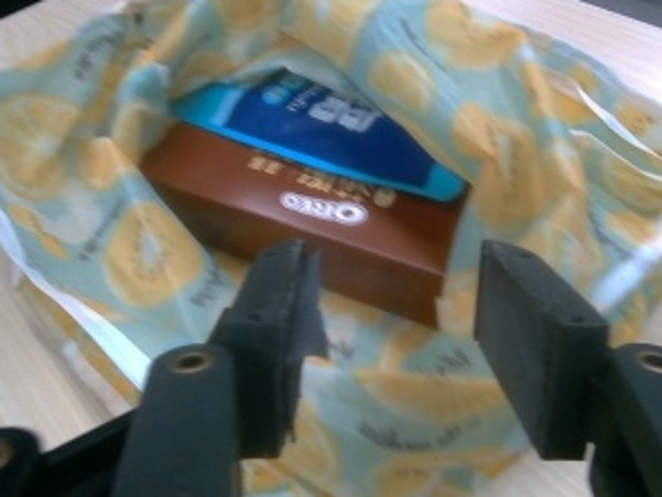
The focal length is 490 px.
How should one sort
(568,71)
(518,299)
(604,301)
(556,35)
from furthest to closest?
(556,35) → (568,71) → (604,301) → (518,299)

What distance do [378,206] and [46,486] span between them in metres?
0.177

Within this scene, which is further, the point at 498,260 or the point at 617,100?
the point at 617,100

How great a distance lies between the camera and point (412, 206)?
0.711 feet

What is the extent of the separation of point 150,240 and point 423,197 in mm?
119

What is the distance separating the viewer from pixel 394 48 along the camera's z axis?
21.1 cm

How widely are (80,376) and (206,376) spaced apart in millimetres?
219

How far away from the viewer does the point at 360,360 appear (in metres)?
0.225

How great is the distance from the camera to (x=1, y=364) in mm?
256

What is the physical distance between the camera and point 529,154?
0.187 meters

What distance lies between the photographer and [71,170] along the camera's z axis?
0.225m

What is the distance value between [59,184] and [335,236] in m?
0.125

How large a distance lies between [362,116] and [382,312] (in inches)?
3.88

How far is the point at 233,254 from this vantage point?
0.257m

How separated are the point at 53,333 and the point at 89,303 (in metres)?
0.085

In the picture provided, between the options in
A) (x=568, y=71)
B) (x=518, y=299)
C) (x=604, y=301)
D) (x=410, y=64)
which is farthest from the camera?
(x=568, y=71)

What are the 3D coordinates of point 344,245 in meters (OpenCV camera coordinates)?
(0.006, -0.001, 0.213)

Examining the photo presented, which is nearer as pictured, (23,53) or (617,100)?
(617,100)

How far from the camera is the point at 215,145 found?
0.253m

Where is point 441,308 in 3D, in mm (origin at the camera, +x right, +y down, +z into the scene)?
(47, 25, 206)

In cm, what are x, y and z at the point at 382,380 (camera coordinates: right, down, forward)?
(1.3, 3.4, 12.5)

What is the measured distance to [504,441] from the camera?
0.141 metres
